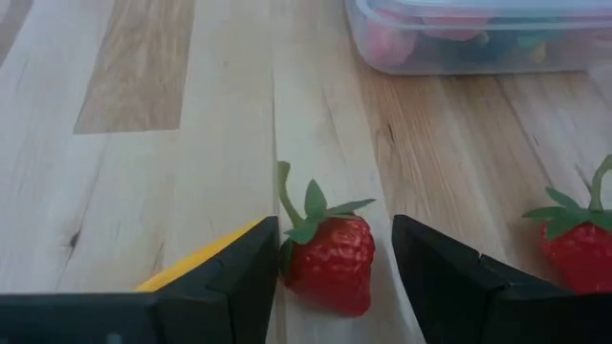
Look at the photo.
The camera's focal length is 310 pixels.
How far off is the small red toy strawberry from the hand's fingertips? Say it as you would aloud. Two centimetres
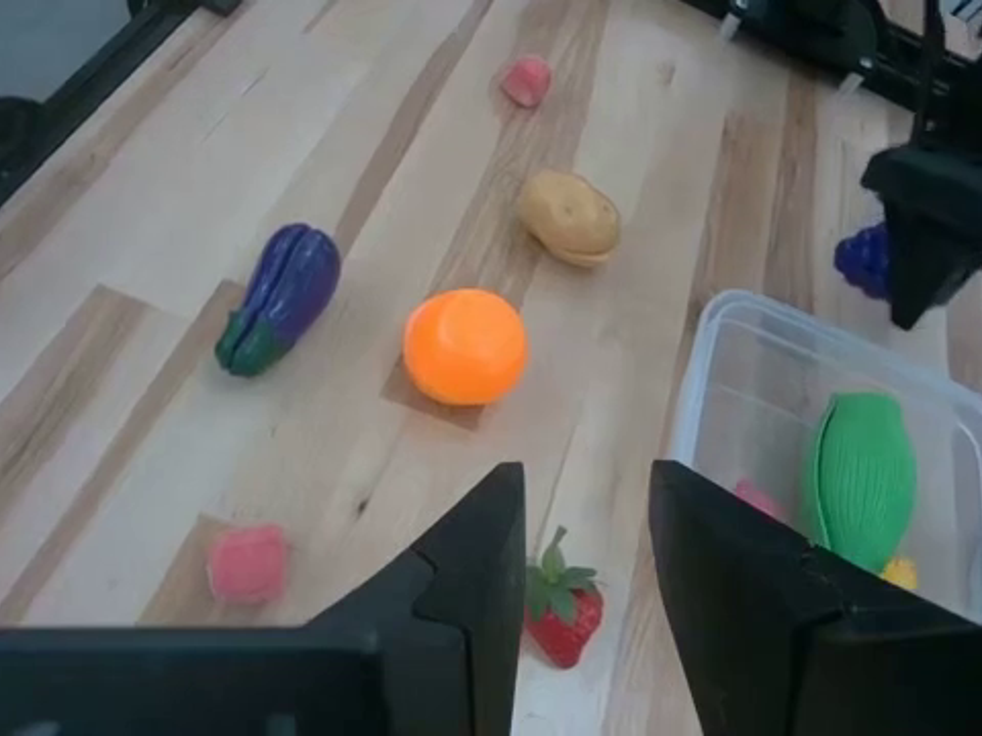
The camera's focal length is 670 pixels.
How far off is the strawberry seen at [563, 616] from the hand's fingertips? Say it as you would aloud. Sixteen centimetres
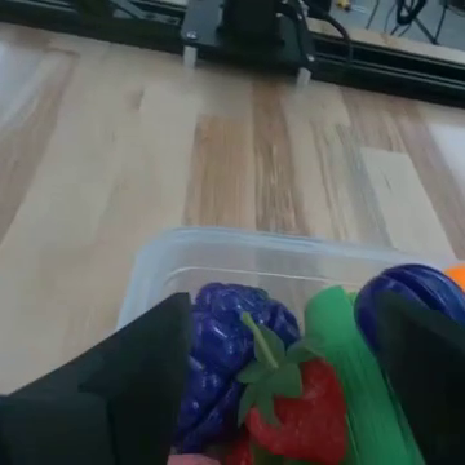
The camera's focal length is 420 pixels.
How far off is the strawberry seen at [292, 411] from the hand's fingertips? Say it as you would aloud. Three centimetres
